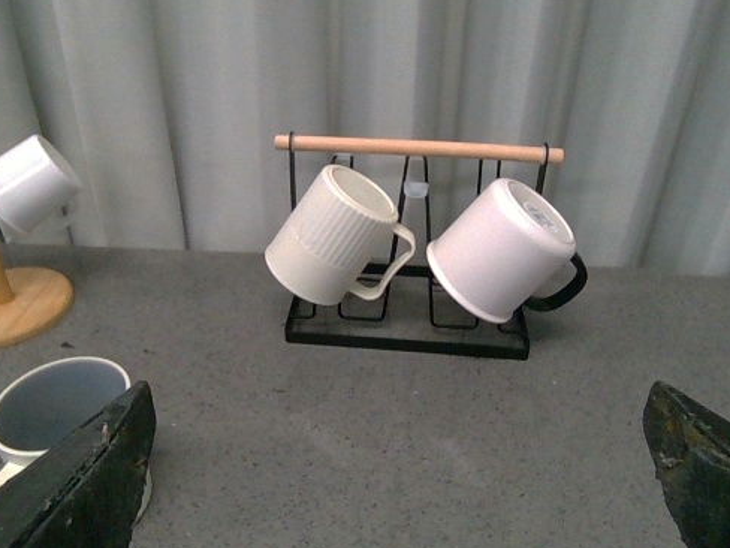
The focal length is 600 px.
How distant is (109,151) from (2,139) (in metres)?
0.114

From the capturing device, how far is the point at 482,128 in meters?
0.645

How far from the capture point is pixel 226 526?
15.51 inches

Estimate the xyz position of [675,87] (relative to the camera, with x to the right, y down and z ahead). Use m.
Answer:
(0.304, -0.183, 0.591)

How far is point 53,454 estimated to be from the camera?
7.7cm

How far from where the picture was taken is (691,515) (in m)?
0.090

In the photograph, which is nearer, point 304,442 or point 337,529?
point 337,529

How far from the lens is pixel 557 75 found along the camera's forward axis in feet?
2.002

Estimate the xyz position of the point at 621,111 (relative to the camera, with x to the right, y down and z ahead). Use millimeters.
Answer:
(264, -168, 620)

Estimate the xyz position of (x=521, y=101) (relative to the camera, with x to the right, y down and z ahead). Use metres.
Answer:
(0.157, -0.174, 0.604)

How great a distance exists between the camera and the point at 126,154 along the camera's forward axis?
63.1cm

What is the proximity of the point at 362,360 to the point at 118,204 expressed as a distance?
345mm

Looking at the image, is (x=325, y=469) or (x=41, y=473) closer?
(x=41, y=473)

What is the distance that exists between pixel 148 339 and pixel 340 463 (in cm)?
23.5

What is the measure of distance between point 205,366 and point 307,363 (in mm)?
91

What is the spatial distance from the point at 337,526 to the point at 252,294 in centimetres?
29.1

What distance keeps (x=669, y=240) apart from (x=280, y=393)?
0.498m

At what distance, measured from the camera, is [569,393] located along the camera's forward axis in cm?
51.3

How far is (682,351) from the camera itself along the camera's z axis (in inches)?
22.26

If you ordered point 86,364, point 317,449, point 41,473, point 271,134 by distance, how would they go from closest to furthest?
point 41,473 < point 86,364 < point 317,449 < point 271,134

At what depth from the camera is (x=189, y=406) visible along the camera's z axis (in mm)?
486

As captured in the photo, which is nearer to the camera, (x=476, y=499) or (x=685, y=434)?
(x=685, y=434)

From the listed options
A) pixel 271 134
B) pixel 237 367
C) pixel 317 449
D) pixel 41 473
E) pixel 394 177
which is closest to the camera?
pixel 41 473
